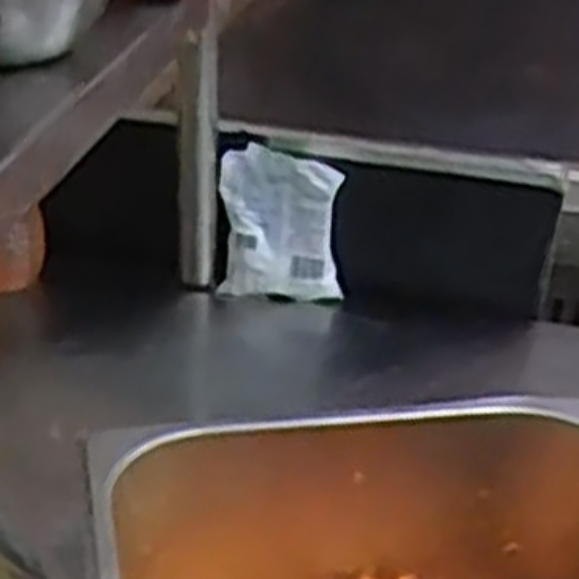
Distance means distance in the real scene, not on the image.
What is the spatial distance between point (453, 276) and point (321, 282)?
12.9 cm

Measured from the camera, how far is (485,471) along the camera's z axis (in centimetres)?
74.2

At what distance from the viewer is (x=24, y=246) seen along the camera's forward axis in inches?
42.92

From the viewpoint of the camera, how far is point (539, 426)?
72.7 cm

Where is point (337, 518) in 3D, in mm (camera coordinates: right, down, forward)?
(30, 143, 752)

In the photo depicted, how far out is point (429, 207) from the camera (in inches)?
44.48

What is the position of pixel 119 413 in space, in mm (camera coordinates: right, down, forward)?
(-148, 108, 1050)

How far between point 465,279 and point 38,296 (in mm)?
400

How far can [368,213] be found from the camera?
3.771 feet

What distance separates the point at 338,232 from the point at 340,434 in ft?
1.49

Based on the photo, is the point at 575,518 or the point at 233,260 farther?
the point at 233,260

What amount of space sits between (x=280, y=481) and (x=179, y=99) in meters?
0.46

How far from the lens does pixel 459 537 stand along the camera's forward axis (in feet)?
2.49

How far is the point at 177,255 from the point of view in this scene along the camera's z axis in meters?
1.17

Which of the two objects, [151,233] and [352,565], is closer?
[352,565]

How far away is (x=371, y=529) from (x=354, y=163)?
452mm

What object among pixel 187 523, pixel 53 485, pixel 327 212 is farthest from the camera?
pixel 327 212

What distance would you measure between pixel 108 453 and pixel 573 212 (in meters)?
0.63

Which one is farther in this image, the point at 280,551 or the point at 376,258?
the point at 376,258

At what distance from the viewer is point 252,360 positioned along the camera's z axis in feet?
3.81

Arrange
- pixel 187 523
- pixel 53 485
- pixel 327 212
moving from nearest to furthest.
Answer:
pixel 187 523
pixel 53 485
pixel 327 212

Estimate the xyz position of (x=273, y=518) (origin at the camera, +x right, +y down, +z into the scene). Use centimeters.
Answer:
(-1.0, 14.3, 74.8)

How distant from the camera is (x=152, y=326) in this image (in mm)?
1142
